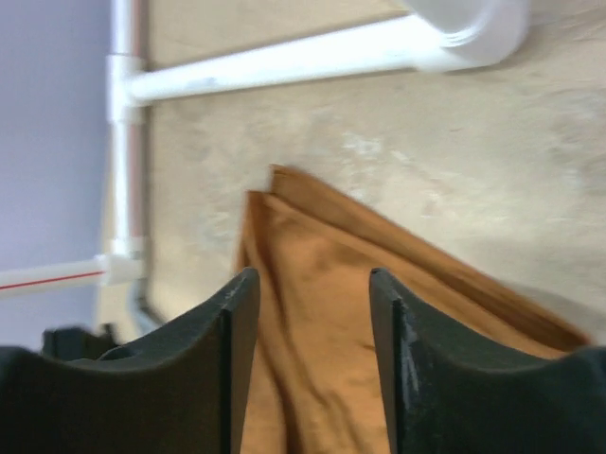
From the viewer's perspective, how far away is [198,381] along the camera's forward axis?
7.5 cm

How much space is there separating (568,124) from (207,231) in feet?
0.950

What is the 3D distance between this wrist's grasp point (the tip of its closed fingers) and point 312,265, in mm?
143

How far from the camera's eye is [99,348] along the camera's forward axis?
8.95 inches

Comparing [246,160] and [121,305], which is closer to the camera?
[246,160]

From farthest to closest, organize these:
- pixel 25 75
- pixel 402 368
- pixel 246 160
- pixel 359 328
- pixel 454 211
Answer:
pixel 25 75, pixel 246 160, pixel 359 328, pixel 454 211, pixel 402 368

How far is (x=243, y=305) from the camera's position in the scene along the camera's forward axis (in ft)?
0.378

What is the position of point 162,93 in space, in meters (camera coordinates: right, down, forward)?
(-0.126, -0.120, 0.374)

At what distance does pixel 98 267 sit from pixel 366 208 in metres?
0.301

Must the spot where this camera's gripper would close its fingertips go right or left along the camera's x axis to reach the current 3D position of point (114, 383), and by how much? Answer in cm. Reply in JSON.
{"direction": "left", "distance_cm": 2.5}

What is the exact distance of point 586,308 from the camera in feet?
0.587

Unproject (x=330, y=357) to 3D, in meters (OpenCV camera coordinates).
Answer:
(0.020, 0.091, 0.286)

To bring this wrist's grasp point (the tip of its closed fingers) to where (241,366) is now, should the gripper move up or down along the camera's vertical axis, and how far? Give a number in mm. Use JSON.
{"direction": "down", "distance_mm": 21}

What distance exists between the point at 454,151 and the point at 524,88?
44 mm

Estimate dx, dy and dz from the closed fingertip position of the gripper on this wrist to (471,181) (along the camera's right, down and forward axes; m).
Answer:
(0.084, -0.042, 0.062)

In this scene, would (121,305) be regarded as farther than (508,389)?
Yes

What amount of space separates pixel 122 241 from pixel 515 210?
1.239 ft

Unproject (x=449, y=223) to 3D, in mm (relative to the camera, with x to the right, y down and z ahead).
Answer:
(80, -2, 221)

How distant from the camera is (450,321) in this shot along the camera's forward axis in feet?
0.304

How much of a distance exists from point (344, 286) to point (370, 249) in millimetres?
34

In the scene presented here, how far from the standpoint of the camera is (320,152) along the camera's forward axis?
11.05 inches

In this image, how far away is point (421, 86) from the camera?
22.7 cm

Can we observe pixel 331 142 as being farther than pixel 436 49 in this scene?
Yes

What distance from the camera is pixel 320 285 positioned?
28.8 cm

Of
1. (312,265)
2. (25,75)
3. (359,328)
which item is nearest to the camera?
(359,328)

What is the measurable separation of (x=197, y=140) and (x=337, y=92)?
0.536ft

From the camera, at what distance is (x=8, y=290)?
1.192ft
